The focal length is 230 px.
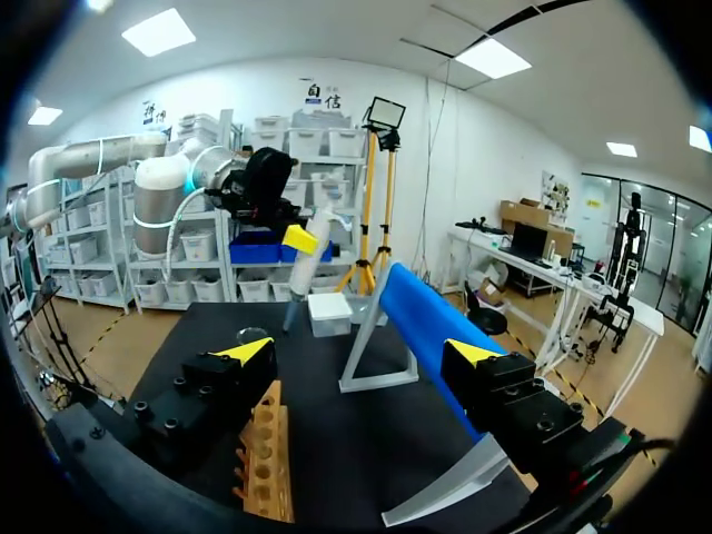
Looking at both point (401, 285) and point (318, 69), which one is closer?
point (401, 285)

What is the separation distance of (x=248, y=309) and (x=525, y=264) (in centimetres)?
176.8

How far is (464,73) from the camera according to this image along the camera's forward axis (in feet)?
6.037

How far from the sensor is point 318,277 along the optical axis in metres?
2.132

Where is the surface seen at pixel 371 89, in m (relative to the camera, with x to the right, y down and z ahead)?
(0.112, -1.824, 2.043)

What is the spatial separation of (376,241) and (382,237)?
78mm

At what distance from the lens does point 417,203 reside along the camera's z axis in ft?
8.362

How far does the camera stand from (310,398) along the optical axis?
1.262 feet

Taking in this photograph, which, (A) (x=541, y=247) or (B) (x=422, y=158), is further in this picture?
(B) (x=422, y=158)

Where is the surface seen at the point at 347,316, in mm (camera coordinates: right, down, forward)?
(-33, 146, 589)

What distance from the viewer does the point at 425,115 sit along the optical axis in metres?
2.259

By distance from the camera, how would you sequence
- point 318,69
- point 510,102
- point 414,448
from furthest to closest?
1. point 510,102
2. point 318,69
3. point 414,448

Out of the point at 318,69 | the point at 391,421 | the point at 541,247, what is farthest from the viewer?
the point at 318,69

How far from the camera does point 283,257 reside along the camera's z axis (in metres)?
1.791

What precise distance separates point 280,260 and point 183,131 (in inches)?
57.11

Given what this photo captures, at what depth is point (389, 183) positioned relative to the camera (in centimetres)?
196.1

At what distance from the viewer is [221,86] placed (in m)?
1.634

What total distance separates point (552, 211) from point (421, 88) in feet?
10.215

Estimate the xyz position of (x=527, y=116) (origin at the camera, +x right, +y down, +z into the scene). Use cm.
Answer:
(254.3, -217.8, 238.4)

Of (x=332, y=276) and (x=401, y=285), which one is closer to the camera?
(x=401, y=285)

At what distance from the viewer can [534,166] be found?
2862 millimetres

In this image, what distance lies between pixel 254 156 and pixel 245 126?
7.277 ft

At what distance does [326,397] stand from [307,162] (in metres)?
1.694
